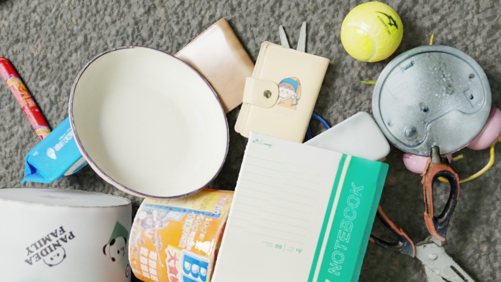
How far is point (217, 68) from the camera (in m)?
0.679
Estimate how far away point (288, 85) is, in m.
0.636
